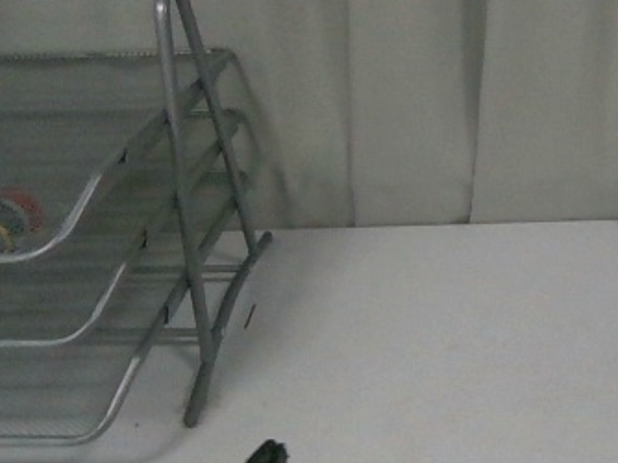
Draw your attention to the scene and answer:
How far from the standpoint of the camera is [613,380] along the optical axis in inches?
19.41

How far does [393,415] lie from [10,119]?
438 mm

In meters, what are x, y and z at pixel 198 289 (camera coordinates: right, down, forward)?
(-0.073, 0.040, 0.511)

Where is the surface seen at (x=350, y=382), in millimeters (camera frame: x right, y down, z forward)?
(30, 107, 519)

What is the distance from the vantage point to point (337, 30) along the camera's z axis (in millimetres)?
643

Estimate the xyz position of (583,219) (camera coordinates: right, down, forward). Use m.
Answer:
(0.271, -0.012, 0.703)

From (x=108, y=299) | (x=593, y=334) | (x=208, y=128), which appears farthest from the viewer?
(x=208, y=128)

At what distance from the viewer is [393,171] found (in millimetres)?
696

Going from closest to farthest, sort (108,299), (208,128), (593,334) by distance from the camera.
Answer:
1. (108,299)
2. (593,334)
3. (208,128)

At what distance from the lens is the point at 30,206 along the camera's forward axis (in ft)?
1.611

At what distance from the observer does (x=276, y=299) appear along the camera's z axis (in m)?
0.627

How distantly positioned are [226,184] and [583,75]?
12.95 inches

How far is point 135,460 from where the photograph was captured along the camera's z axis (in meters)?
0.471

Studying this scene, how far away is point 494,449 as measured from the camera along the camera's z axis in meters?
0.447

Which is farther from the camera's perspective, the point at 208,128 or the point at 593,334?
the point at 208,128

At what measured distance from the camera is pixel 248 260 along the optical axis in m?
0.663

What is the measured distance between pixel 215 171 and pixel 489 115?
0.246 meters

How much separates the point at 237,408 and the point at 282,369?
48 millimetres

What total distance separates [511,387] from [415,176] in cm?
25.9

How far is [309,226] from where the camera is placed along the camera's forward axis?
73.7 centimetres

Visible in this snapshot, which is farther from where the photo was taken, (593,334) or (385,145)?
(385,145)

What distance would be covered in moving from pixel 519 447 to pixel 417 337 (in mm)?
136

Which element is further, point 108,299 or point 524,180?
point 524,180
